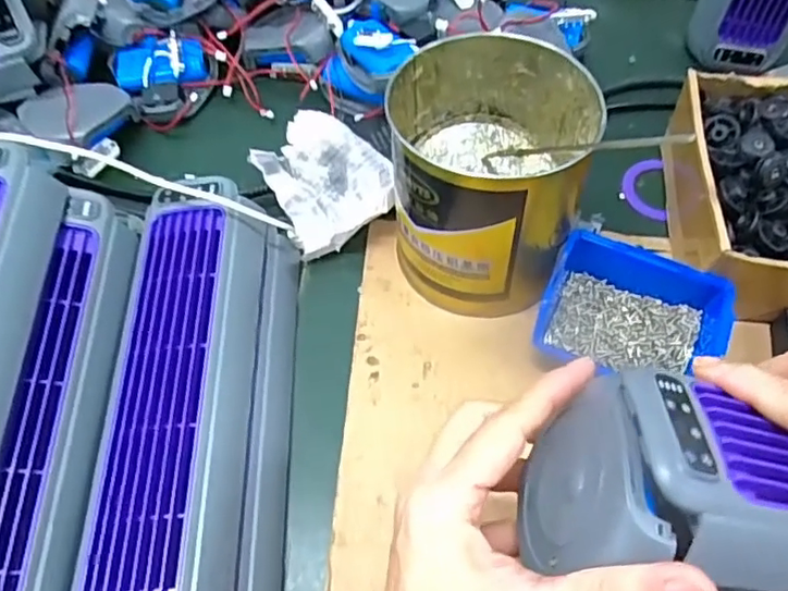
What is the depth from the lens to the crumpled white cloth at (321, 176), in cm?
44.8
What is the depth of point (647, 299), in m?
0.394
